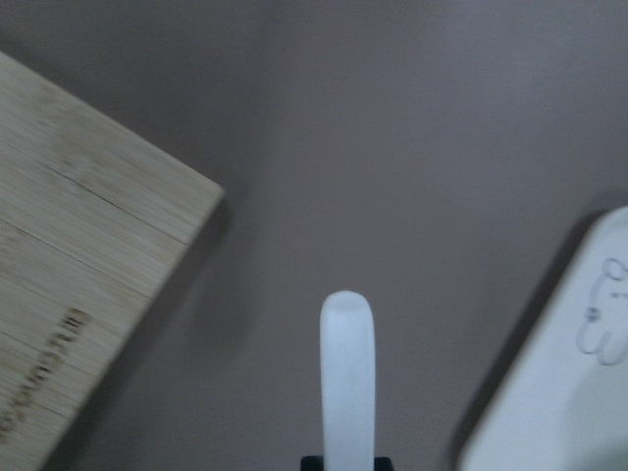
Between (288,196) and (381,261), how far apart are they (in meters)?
0.076

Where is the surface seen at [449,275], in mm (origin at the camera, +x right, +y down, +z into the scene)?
(95, 26, 322)

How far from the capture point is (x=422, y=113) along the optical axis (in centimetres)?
30.8

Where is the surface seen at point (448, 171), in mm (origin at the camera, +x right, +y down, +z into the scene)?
(92, -46, 314)

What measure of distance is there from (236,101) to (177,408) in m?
0.201

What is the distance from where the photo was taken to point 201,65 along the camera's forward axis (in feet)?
0.916

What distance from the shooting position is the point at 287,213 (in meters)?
0.296

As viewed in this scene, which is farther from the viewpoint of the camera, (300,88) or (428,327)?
(428,327)

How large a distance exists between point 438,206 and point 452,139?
0.047 meters

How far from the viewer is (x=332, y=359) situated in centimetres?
11.3

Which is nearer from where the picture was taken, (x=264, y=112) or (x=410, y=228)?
(x=264, y=112)

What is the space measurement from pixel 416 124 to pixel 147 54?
175mm

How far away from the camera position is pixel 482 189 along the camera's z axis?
320 mm

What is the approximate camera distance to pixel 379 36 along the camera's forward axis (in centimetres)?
29.9

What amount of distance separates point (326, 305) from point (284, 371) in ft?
0.676

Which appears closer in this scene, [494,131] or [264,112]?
[264,112]

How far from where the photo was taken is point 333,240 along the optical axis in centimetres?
30.3

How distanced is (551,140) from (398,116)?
0.118 m

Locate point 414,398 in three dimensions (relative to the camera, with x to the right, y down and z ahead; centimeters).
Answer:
(7.1, 11.4, 32.4)

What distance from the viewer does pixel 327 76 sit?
29.4cm

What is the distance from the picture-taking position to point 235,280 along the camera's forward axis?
0.296 metres
